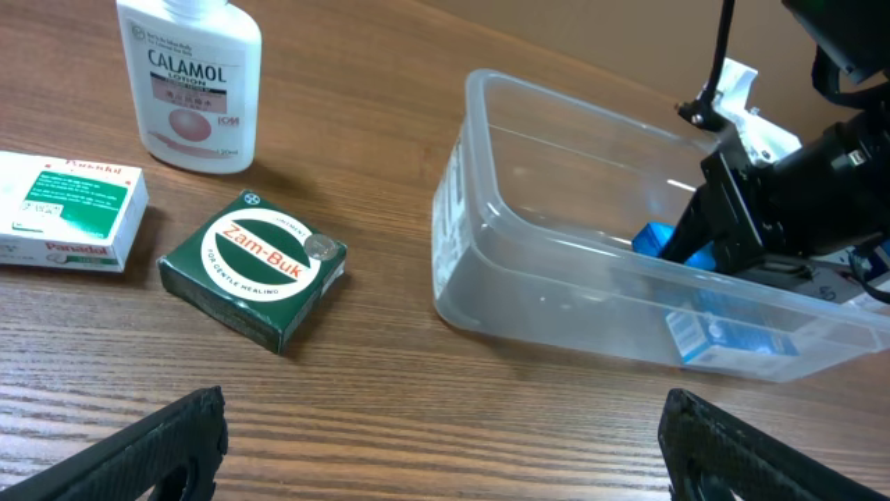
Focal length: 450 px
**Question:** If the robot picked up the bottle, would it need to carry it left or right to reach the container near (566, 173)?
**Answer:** right

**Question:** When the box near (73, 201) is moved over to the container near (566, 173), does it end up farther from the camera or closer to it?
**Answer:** farther

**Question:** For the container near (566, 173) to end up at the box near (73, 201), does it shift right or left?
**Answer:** left

